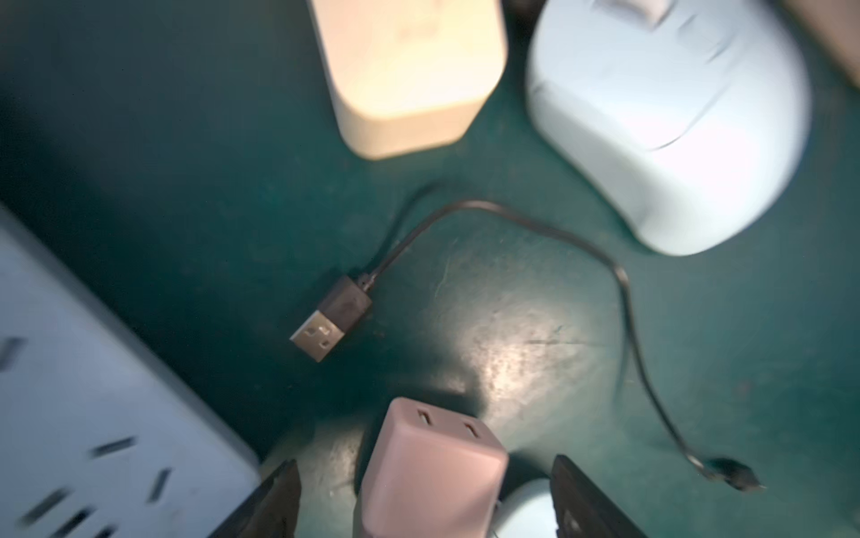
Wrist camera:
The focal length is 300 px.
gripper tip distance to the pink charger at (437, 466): 0.006 metres.
